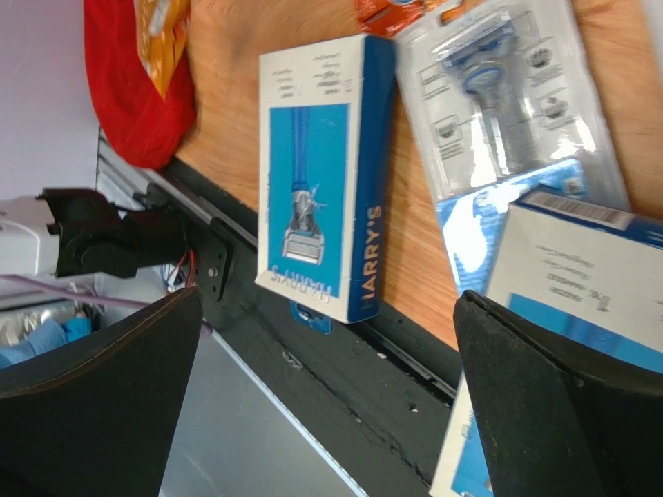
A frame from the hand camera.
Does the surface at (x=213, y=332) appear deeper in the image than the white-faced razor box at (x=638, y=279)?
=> Yes
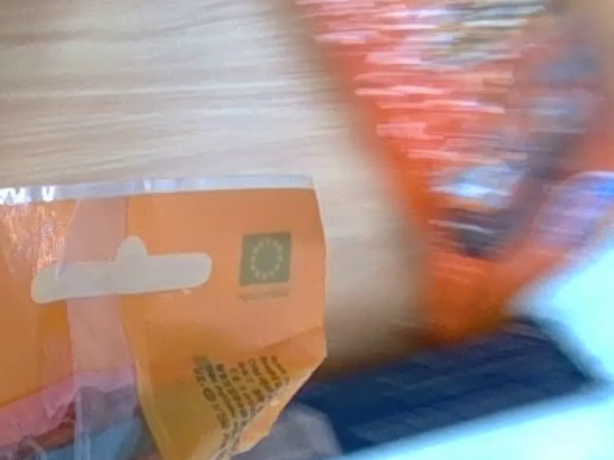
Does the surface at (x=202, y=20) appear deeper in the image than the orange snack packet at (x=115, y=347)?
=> Yes
